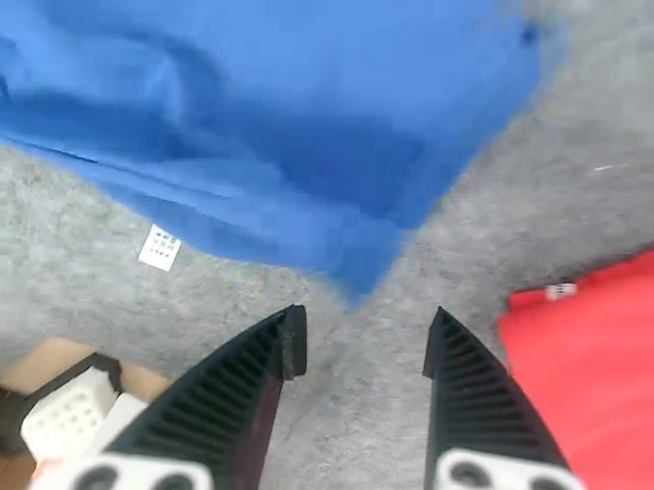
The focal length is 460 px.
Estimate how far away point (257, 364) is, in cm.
10.7
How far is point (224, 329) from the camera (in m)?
0.234
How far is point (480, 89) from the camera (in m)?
0.176
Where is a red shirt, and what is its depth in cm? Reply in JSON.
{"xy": [582, 357], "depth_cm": 20.3}
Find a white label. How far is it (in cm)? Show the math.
Position in the image: (157, 246)
Edges: (144, 242), (176, 256)
Size in the image = sqrt((176 - 144)**2 + (256 - 242)**2) = 35 px
Physical size ~ 1.6 cm
Depth = focal length * physical size / size in the image = 460 * 1.6 / 35 = 21.0 cm
